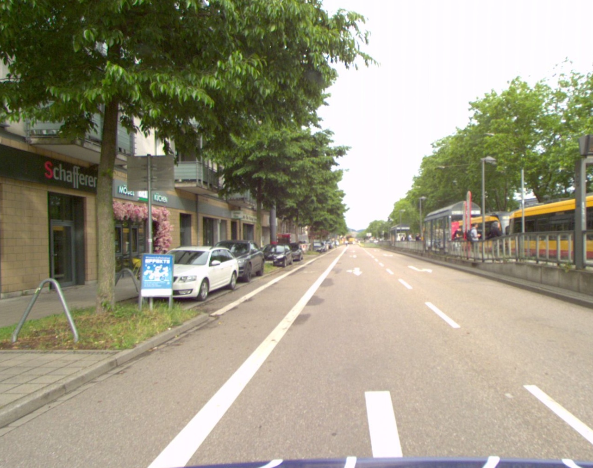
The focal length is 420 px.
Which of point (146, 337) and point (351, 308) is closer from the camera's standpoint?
point (146, 337)

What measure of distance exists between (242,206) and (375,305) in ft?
79.6

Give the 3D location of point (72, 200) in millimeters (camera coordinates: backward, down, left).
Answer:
(-15190, -1067, 7254)

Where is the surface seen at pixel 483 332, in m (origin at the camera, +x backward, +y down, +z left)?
(-6.94, 1.73, -3.31)

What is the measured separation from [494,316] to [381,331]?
104 inches

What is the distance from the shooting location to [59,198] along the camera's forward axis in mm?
14642

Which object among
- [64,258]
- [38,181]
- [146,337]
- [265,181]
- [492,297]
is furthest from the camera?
[265,181]

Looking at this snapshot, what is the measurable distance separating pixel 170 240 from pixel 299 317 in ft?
43.3

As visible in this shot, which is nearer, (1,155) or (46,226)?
(1,155)

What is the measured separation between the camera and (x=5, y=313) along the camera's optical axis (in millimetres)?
10467

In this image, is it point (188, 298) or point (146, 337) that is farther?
point (188, 298)

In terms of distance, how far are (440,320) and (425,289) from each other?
5145 millimetres

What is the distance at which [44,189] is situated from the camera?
528 inches

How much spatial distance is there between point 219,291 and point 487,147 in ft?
113

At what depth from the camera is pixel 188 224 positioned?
2475 cm

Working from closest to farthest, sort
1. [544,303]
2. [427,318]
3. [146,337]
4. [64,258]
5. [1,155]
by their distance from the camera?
[146,337] < [427,318] < [544,303] < [1,155] < [64,258]

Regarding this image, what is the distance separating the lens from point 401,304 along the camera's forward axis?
1059 centimetres

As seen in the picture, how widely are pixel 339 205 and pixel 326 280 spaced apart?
33.1 meters

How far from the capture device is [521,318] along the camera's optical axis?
7.92 meters

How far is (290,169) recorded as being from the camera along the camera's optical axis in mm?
22808

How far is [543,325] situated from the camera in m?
7.23

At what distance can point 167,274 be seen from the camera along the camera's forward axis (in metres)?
9.28

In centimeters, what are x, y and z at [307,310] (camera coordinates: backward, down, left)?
(-1052, 190, -36)
